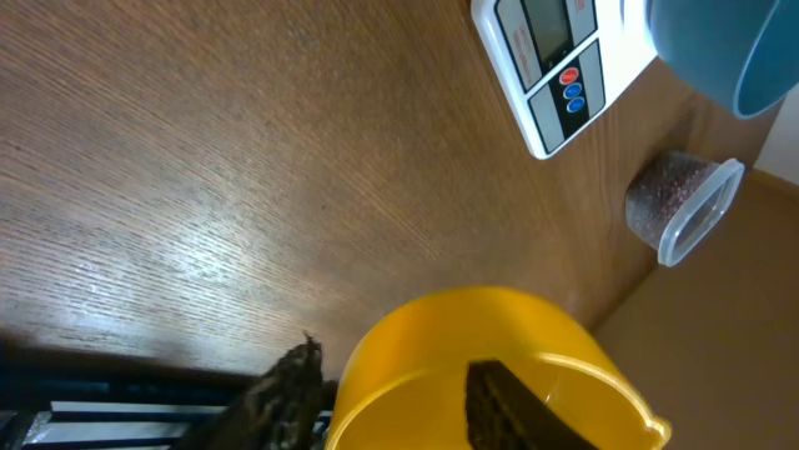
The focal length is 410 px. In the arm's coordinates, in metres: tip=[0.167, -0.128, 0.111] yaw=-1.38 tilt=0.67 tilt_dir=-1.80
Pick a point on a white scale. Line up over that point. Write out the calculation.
White scale: at (569, 48)
Going straight down, the gripper lands at: (225, 145)
Offset right in the image: about 0.199 m
Offset up in the image: about 0.012 m
Image right, in the arm's axes = (cos(yaw), sin(yaw)) = (cos(-1.38), sin(-1.38)) = (0.190, -0.982)
Image up, in the arm's axes = (-sin(yaw), cos(yaw)) = (0.982, 0.190)
Move = offset right * image right + offset up * image up = 0.199 * (0.190, -0.982) + 0.012 * (0.982, 0.190) = (0.050, -0.193) m
Goal = tip + move = (0.167, -0.128) + (0.050, -0.193) = (0.217, -0.321) m
Distance to move = sqrt(0.050^2 + (-0.193)^2) = 0.199 m
Already lined up (within 0.02 m)? 0.199 >= 0.02, so no
